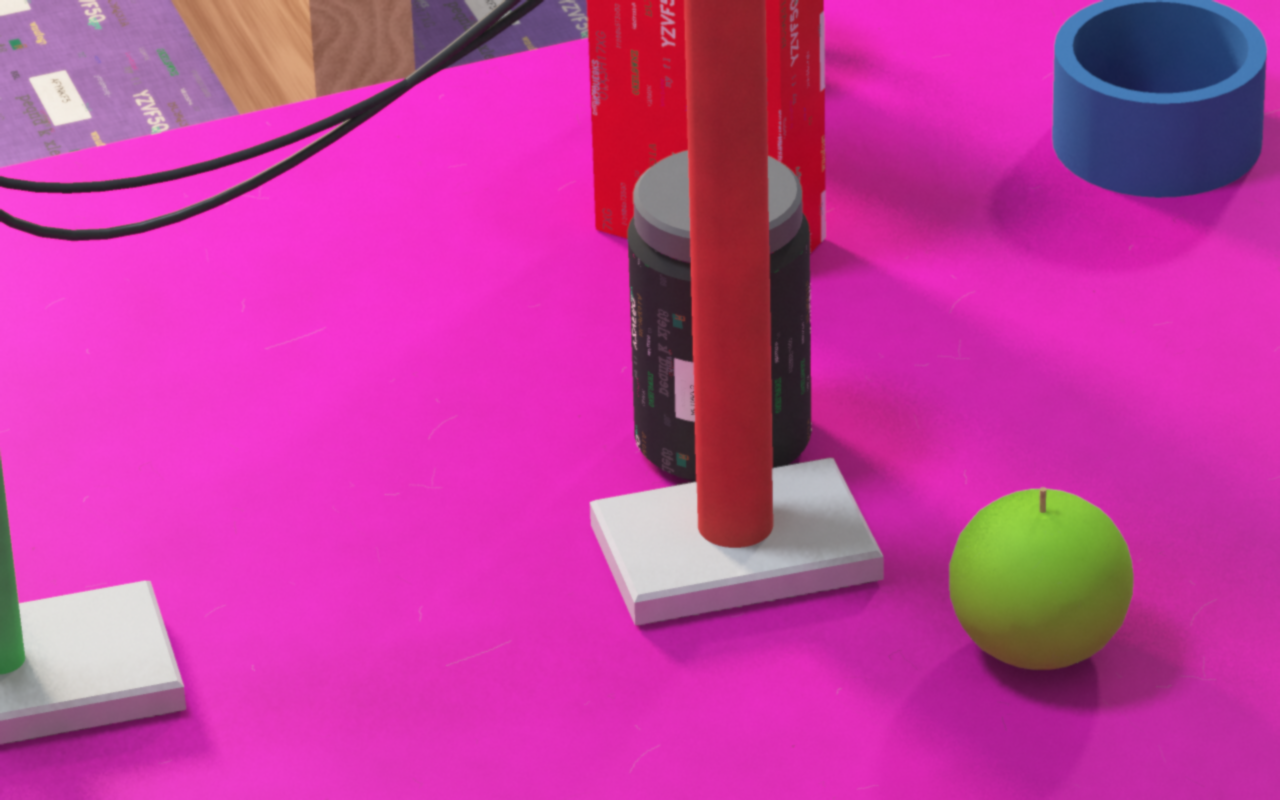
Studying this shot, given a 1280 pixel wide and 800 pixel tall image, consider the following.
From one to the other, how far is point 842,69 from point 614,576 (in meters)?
0.39

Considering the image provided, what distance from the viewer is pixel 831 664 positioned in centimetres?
199.8

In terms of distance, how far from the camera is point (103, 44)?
367.1cm

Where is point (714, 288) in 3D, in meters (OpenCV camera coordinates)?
(0.028, -0.042, 1.966)

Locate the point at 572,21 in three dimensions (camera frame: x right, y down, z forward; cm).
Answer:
(-4.7, -26.6, 367.9)

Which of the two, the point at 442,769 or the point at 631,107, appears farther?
the point at 631,107

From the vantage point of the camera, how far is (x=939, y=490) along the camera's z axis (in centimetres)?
208.7

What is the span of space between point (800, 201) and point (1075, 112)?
0.25 meters

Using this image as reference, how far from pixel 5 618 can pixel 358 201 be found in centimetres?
36.5

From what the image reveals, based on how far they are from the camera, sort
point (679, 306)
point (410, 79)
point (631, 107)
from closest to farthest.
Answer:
point (410, 79) < point (679, 306) < point (631, 107)

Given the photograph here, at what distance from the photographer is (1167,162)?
2.25 metres

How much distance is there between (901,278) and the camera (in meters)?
2.21

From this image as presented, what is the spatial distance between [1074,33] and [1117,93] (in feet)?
0.17

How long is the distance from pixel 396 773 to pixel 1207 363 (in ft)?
1.35

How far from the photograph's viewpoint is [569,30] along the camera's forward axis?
12.039 feet

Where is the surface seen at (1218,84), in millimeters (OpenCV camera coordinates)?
(248, -135, 2239)

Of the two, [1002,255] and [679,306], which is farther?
[1002,255]

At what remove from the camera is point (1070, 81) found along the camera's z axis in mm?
2250

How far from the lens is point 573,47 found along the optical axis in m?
2.37

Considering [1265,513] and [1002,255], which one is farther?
[1002,255]

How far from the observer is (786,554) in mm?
2030

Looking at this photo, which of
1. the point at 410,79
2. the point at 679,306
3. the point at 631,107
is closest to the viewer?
the point at 410,79

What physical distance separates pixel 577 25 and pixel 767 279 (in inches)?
67.62
